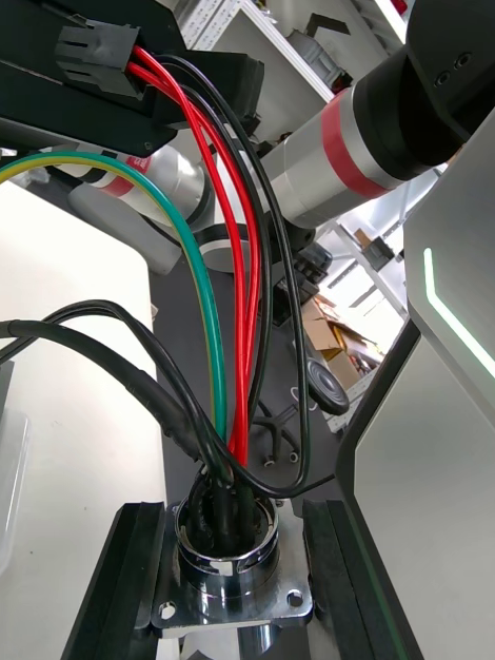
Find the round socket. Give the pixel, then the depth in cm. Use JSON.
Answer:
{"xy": [228, 565], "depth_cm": 8.7}

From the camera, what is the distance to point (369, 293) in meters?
2.901

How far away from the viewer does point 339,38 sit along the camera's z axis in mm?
2489

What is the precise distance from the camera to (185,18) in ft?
6.121

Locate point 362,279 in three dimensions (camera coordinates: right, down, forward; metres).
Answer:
(0.802, -0.350, 2.880)

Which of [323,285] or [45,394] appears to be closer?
[45,394]

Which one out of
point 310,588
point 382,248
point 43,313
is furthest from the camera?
point 382,248

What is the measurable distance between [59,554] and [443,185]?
475 mm

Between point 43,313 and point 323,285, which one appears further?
point 323,285

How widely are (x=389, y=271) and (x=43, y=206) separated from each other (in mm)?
1831

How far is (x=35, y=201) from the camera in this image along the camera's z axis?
0.813 metres

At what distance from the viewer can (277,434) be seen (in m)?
2.117

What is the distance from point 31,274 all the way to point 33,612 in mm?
481

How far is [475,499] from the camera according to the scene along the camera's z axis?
0.151 metres

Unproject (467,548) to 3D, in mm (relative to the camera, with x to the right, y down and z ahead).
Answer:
(81, 81, 152)

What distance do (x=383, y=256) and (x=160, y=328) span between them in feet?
4.057

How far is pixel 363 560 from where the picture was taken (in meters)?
0.088

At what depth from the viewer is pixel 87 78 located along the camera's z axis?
0.514 ft
